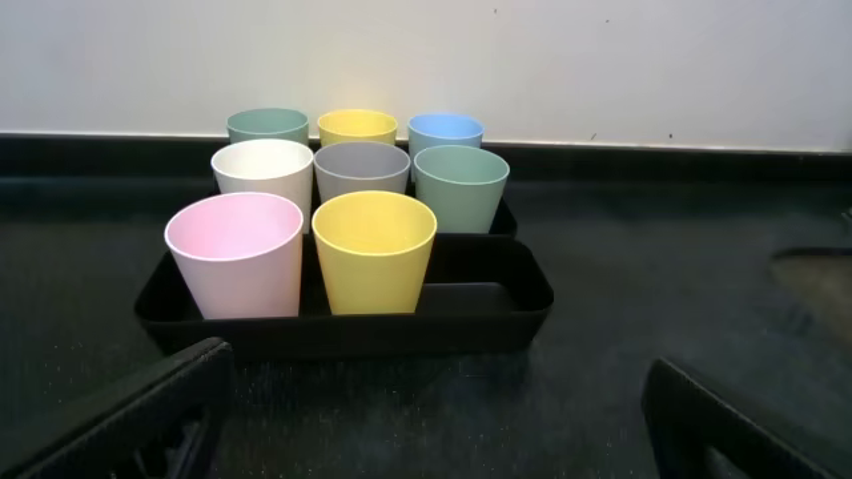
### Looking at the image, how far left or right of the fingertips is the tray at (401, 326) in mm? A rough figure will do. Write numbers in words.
nineteen millimetres left

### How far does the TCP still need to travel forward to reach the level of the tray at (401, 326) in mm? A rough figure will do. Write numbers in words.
one hundred forty-two millimetres

